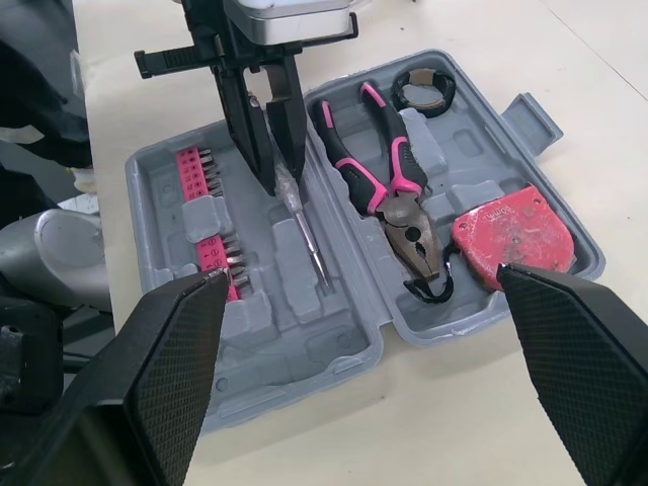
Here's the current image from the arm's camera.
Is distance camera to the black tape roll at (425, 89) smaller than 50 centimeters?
Yes
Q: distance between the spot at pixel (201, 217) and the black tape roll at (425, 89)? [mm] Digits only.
182
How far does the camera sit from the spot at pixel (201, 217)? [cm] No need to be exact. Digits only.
25
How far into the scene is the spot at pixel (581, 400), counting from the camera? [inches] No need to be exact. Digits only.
3
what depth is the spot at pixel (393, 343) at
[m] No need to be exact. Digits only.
0.21
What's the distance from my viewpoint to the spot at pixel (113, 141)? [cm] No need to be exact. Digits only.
31
